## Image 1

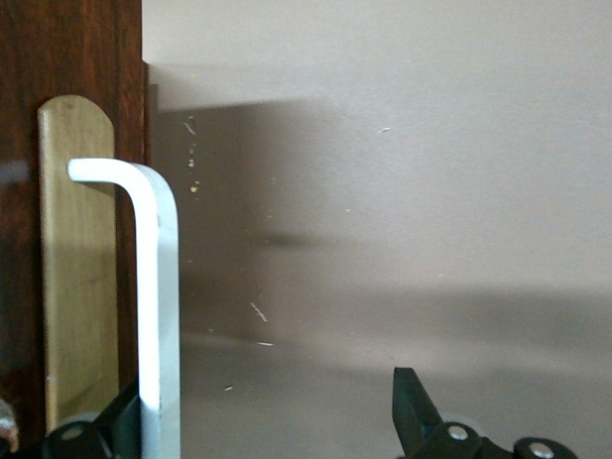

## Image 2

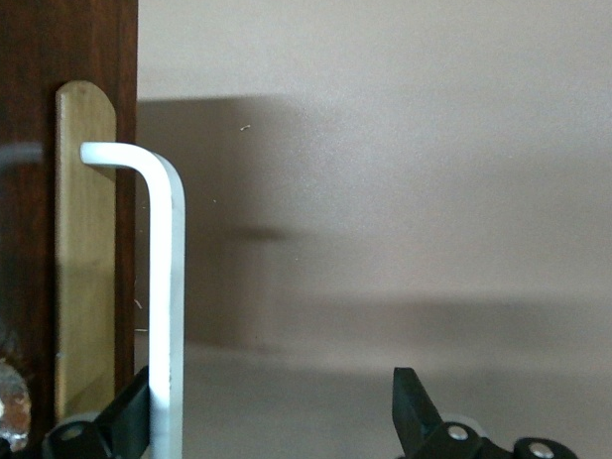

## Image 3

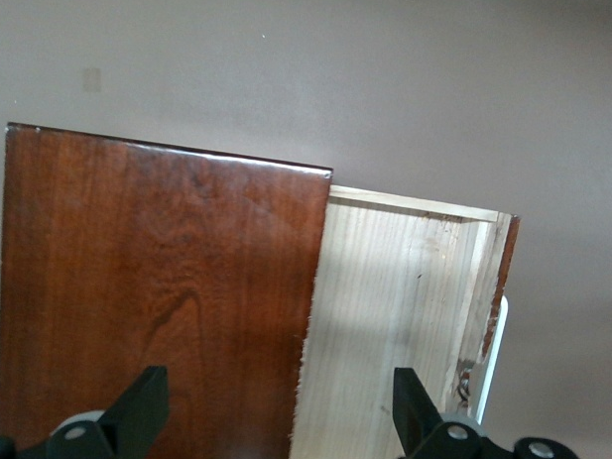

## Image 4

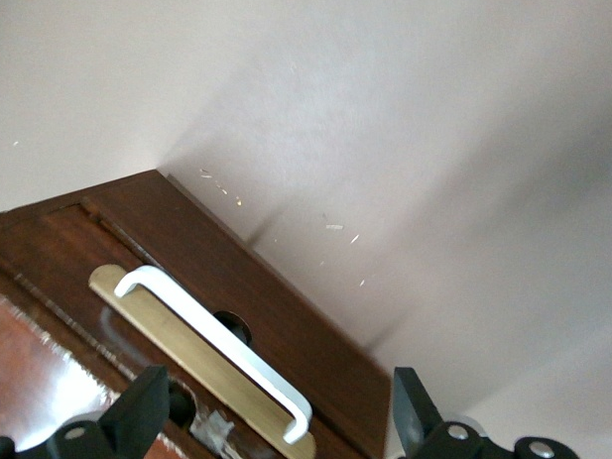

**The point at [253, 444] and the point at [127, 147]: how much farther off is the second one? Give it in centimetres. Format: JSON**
{"value_cm": 16.4}

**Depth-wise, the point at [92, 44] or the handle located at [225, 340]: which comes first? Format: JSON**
{"value": "handle located at [225, 340]"}

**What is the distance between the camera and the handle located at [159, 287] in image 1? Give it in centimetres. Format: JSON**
{"value_cm": 12.1}

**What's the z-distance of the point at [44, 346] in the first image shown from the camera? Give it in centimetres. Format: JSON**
{"value_cm": 12.9}

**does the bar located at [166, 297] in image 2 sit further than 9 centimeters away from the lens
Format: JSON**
{"value": true}

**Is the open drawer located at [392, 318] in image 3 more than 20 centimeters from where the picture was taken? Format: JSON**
{"value": true}

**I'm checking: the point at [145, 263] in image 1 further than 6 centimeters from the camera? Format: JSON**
{"value": true}

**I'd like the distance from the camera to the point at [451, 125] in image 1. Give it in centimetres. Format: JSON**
{"value_cm": 23.1}

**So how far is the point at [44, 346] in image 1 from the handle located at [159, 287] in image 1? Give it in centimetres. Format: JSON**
{"value_cm": 4.8}

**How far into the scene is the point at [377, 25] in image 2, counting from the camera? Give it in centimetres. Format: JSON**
{"value_cm": 25.2}

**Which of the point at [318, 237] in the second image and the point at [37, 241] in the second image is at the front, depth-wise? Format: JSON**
{"value": "point at [37, 241] in the second image"}

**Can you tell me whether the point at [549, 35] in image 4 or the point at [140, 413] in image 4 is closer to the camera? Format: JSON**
{"value": "point at [140, 413] in image 4"}

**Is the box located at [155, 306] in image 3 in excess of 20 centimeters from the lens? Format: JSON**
{"value": true}

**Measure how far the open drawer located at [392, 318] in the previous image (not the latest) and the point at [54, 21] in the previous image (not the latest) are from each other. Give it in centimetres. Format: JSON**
{"value_cm": 55.3}

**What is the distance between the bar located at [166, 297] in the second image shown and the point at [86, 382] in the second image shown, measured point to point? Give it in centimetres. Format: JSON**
{"value_cm": 4.7}

